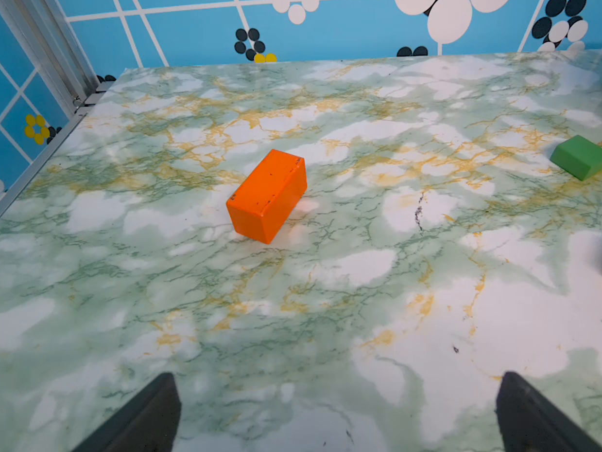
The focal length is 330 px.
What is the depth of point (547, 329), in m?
0.19
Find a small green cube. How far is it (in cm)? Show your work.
Pixel: (578, 154)
Endpoints: (571, 174), (590, 141)
Apparent size = √((590 − 571)² + (174 − 141)²) = 38 px
True size ≈ 3.2 cm
Depth = focal length × true size ÷ apparent size = 330 × 3.2 ÷ 38 = 27.8 cm
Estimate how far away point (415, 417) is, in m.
0.16
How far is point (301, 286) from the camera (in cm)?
20.9
